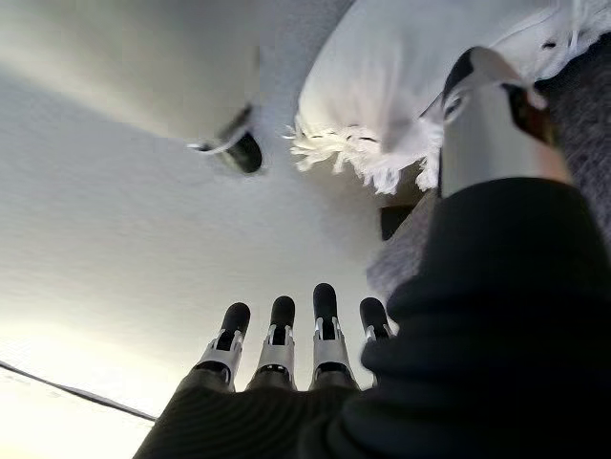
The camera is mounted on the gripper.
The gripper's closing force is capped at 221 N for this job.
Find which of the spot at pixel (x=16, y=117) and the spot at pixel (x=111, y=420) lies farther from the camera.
The spot at pixel (x=111, y=420).
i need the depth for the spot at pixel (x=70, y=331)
About 24.1 in.
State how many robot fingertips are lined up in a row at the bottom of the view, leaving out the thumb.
There are four fingertips in the row.
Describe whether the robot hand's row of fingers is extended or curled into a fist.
Extended
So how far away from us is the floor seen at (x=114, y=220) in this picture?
About 22.0 in.
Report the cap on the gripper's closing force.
The closing force is capped at 221 N.
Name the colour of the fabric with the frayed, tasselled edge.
White
